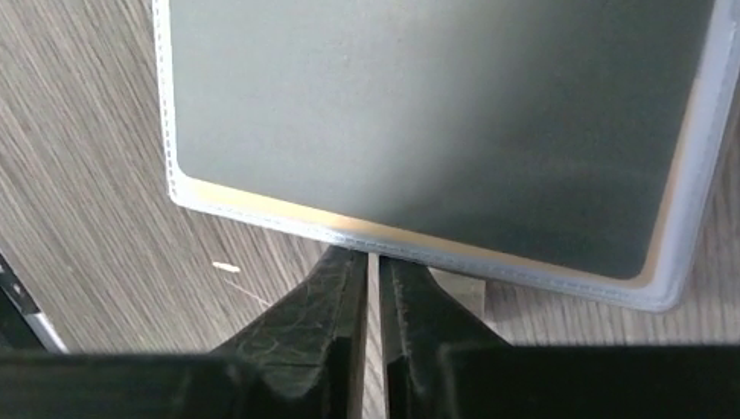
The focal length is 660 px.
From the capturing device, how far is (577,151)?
98mm

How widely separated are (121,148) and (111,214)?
0.027 m

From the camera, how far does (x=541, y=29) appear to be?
0.091 m

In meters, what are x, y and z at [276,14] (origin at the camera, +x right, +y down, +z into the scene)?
(-0.015, -0.031, 0.103)

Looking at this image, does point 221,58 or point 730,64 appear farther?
point 221,58

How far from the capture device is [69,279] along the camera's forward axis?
223 mm

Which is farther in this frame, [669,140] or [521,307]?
[521,307]

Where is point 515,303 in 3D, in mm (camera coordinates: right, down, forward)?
(34, 22, 155)

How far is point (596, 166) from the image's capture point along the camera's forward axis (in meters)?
0.098

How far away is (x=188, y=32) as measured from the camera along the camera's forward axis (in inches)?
4.35

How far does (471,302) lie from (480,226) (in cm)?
4.8

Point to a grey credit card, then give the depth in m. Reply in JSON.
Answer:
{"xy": [440, 102], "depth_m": 0.101}

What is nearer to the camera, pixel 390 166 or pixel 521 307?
pixel 390 166

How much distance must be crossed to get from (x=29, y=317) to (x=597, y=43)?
23.5 cm

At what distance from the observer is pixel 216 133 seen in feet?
0.388

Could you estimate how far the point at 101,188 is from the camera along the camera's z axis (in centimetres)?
18.6

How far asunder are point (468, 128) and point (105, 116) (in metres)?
0.106

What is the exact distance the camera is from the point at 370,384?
0.197 m
